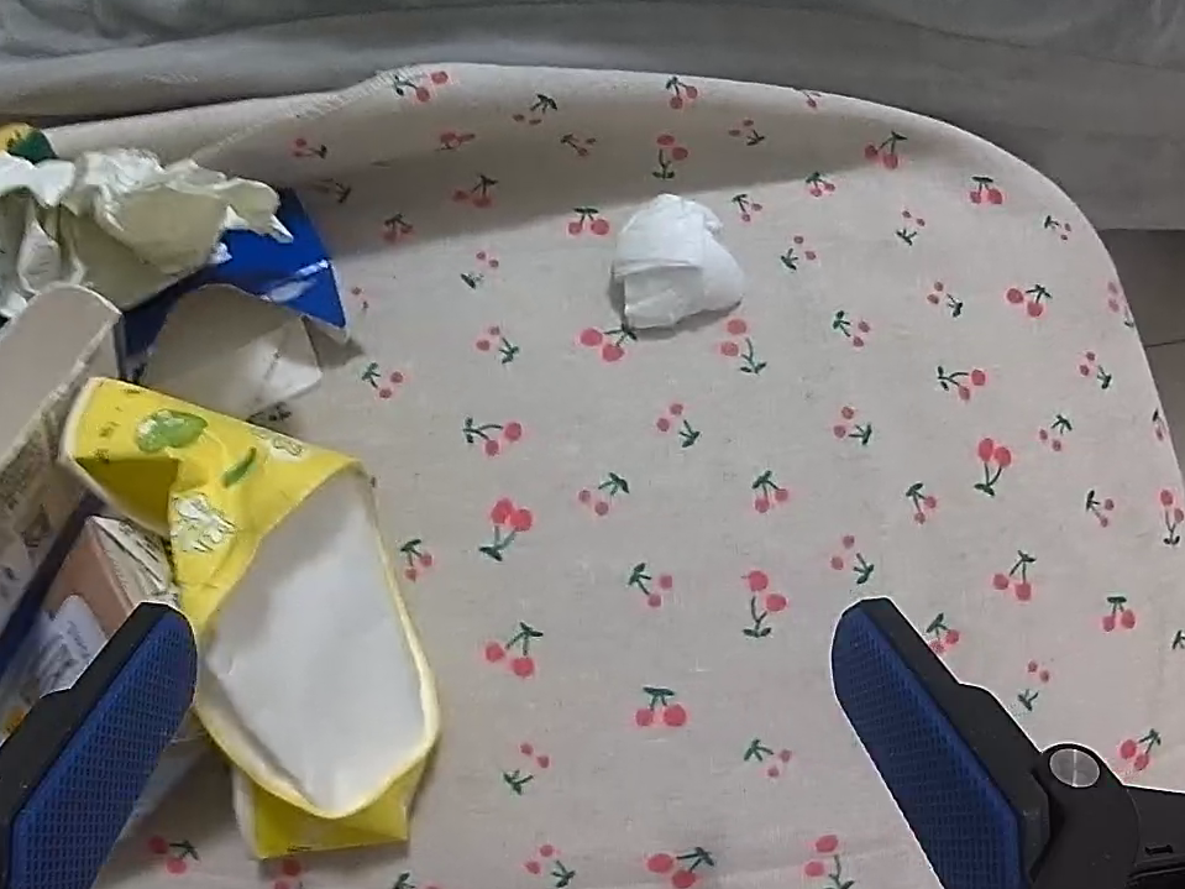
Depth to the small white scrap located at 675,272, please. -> 22 cm
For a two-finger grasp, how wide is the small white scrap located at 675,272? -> 3 cm
